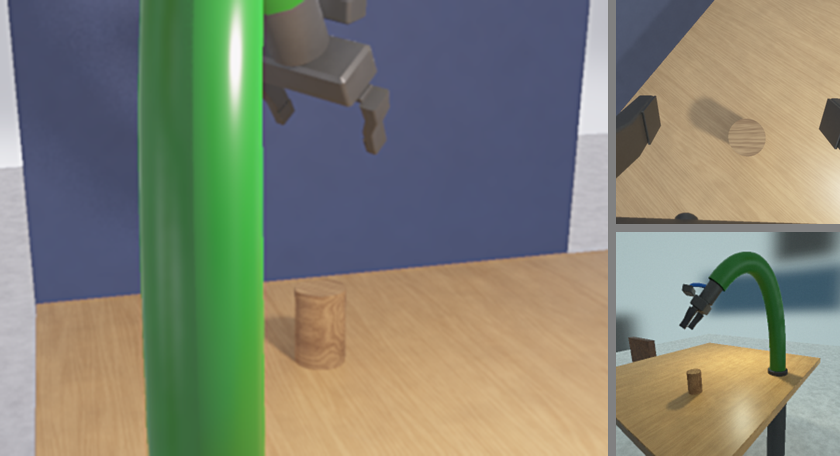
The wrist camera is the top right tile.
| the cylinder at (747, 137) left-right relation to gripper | Right |
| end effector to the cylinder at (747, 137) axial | 0.117 m |
